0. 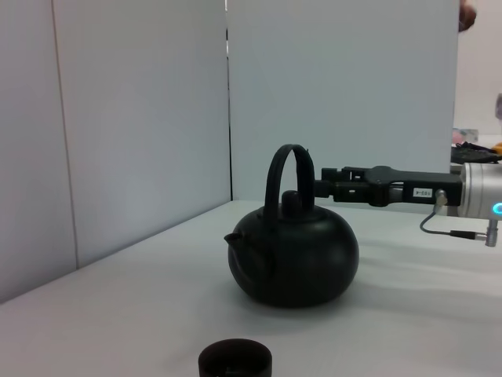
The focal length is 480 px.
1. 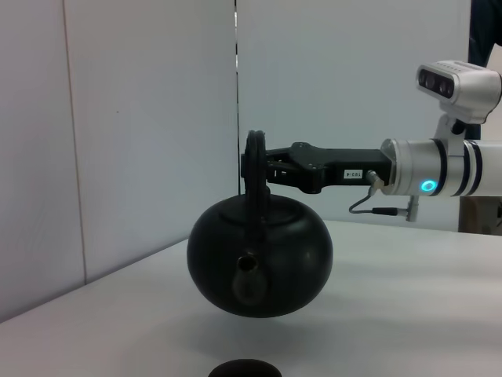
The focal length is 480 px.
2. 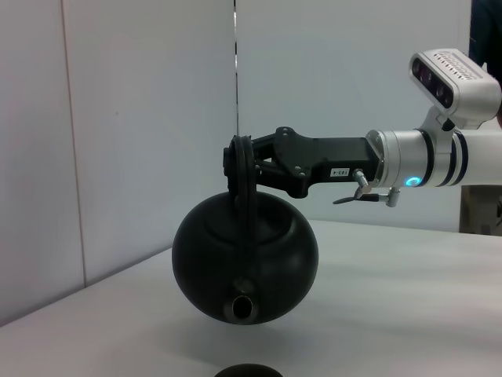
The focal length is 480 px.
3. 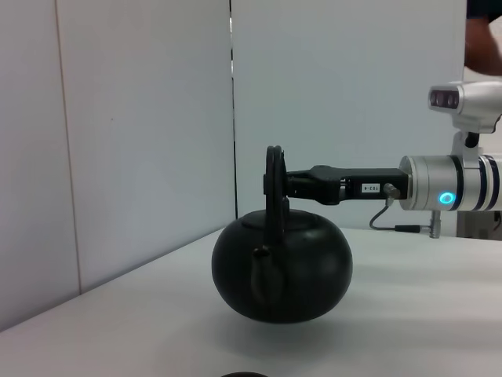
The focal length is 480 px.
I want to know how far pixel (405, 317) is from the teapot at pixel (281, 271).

7.3 inches

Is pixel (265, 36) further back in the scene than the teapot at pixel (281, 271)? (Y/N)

Y

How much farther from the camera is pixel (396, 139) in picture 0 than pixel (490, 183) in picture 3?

14.7 inches

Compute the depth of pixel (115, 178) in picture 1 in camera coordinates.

25.8 inches

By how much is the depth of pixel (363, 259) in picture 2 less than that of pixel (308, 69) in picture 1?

8.4 inches

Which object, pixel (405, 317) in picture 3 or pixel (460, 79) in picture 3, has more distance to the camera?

pixel (460, 79) in picture 3

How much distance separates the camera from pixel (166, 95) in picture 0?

30.2 inches

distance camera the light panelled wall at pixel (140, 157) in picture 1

27.6 inches

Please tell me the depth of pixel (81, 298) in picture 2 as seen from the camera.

22.5 inches

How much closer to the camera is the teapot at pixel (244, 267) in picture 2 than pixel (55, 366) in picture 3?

2.5 inches

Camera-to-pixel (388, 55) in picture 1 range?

32.3 inches

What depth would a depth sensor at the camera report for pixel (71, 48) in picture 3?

22.6 inches

